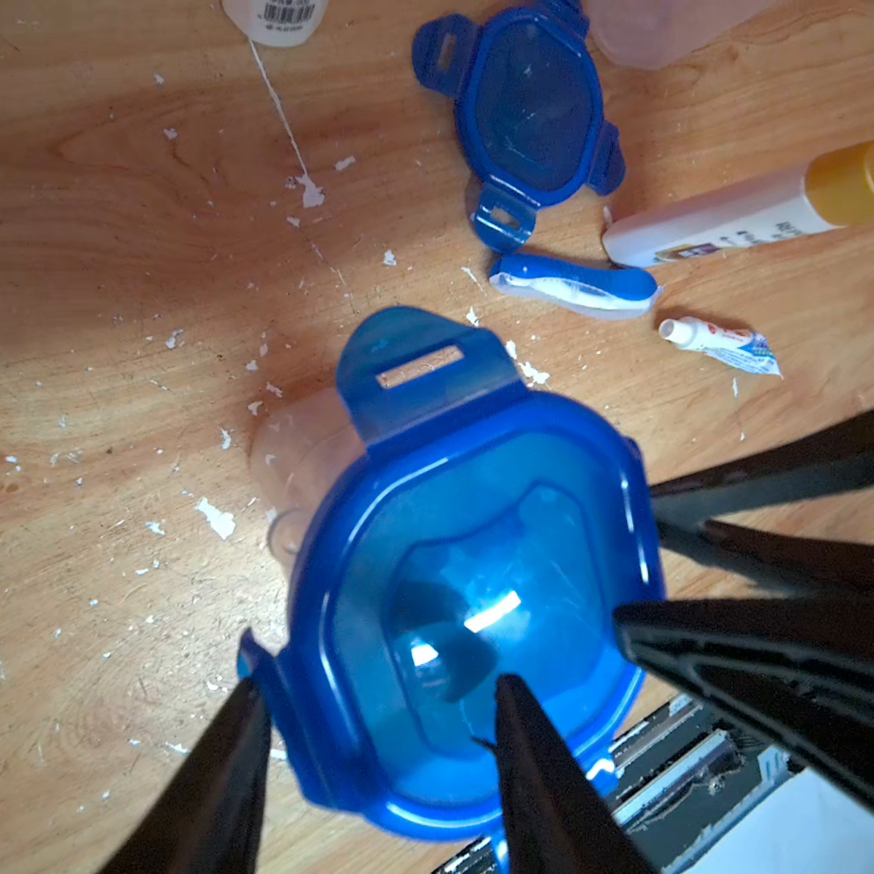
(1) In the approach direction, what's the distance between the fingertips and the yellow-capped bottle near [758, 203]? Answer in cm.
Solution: About 15.2 centimetres along the axis.
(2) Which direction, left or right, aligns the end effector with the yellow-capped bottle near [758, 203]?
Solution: For the yellow-capped bottle near [758, 203], it's right.
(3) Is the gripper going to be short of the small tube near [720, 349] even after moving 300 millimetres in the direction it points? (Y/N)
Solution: N
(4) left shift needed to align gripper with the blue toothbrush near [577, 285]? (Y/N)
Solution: N
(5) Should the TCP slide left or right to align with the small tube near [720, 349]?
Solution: The small tube near [720, 349]? right.
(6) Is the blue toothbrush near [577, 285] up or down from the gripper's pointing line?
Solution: In the gripper frame, pointing straight at the blue toothbrush near [577, 285] requires the gripper to move up.
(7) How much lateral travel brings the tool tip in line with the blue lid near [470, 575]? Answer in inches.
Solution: 0.7 inches to the right.
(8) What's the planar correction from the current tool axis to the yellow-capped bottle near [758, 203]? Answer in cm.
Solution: It's 15.2 centimetres to the right and 7.3 centimetres up in the gripper's frame.
